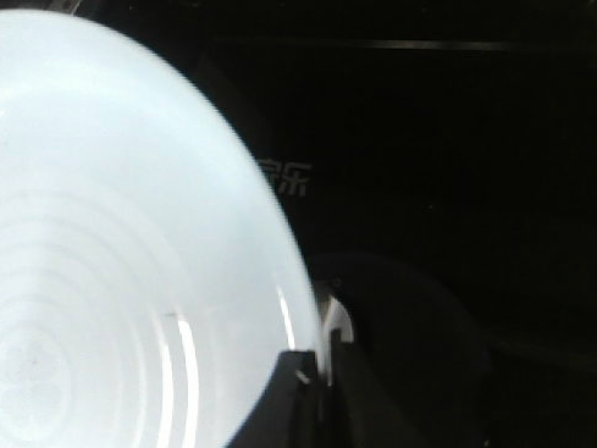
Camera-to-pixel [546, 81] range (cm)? 23.1
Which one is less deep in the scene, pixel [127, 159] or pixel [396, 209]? pixel [127, 159]
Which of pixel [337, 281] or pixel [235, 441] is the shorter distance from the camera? pixel [235, 441]
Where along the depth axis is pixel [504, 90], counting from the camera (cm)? 23.7
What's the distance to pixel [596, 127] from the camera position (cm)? 21.9
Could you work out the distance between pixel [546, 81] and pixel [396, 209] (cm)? 7.5
